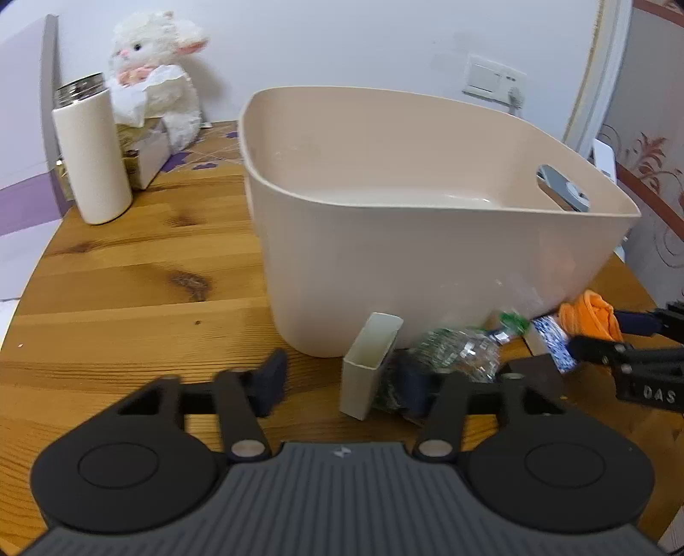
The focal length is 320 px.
depth at the surface at x=140, y=270 (inches) ... 9.0
the surface at x=607, y=247 observed depth (inches) ... 6.9
the surface at x=429, y=29 camera depth (inches) ... 17.6
the surface at x=202, y=136 distance from lens (inches) ... 17.3
